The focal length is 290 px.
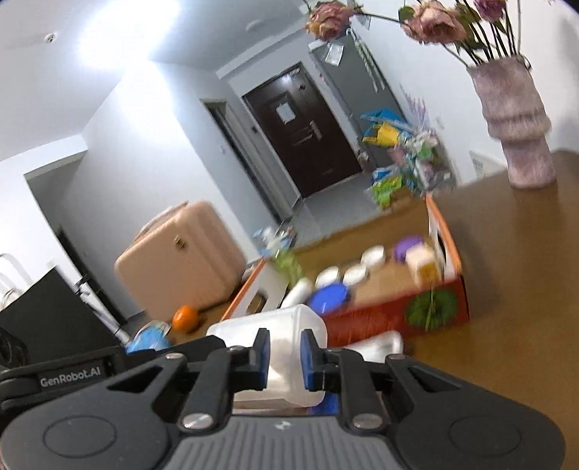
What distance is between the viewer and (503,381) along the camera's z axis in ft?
0.570

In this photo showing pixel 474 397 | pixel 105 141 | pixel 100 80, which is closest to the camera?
pixel 474 397

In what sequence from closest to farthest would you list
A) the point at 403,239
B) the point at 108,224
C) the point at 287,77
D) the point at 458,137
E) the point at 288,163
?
the point at 403,239 → the point at 458,137 → the point at 108,224 → the point at 287,77 → the point at 288,163

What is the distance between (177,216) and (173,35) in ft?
9.729

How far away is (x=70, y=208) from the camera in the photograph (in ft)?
11.165

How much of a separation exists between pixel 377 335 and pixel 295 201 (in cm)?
475.5

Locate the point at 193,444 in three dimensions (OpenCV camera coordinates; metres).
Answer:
(-0.020, 0.043, 0.046)

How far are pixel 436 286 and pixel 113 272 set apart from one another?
4418 millimetres

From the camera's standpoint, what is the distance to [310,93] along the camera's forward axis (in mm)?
4363

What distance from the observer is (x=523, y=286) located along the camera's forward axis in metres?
0.245

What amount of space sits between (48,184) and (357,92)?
14.689 ft

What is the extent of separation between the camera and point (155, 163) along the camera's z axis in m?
2.869

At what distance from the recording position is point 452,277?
0.777ft

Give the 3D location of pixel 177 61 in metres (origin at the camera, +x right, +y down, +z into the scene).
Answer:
(-1.414, -2.296, 3.059)

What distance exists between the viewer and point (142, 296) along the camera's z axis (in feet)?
2.271

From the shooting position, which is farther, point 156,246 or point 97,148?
point 97,148

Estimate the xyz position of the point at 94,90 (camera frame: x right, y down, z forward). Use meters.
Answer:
(-2.086, -1.653, 2.322)

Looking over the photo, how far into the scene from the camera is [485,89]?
1.205 feet

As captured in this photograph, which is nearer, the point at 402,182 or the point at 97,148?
the point at 402,182

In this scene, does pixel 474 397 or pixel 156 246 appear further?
pixel 156 246

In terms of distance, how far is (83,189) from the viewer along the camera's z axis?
3.214 m

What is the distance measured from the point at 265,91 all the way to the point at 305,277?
4707mm

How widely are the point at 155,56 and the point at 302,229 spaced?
281.3 cm
